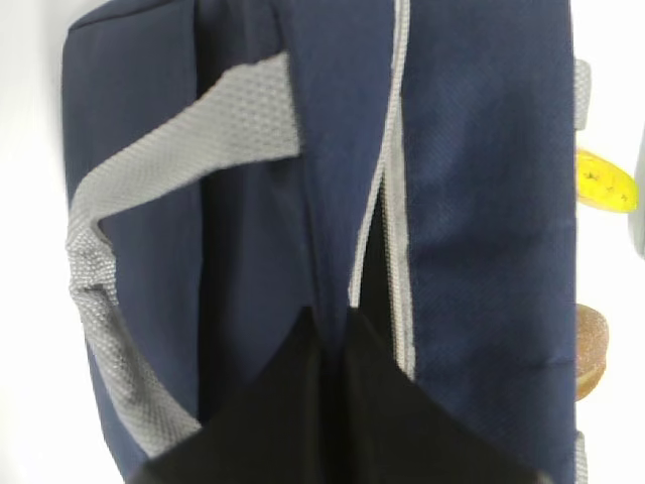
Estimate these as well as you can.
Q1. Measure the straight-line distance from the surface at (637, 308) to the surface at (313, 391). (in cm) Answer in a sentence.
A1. A straight line from the surface at (637, 308) to the surface at (313, 391) would be 46.1 centimetres long.

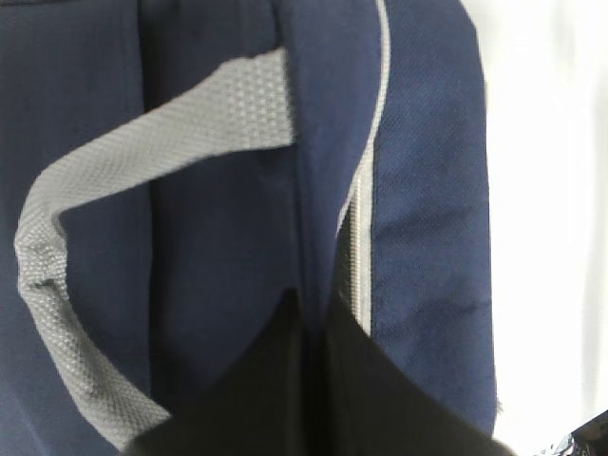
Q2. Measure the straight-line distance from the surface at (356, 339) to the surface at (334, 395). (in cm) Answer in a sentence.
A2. A straight line from the surface at (356, 339) to the surface at (334, 395) would be 1.8 centimetres long.

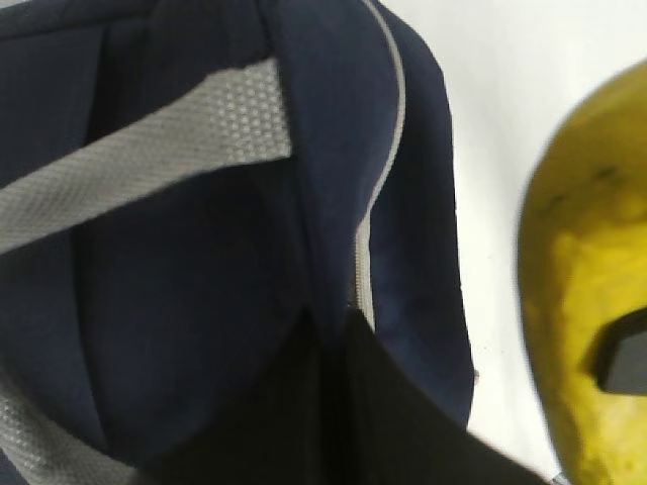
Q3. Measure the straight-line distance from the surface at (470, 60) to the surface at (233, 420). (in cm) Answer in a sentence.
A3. A straight line from the surface at (470, 60) to the surface at (233, 420) would be 44.4 centimetres long.

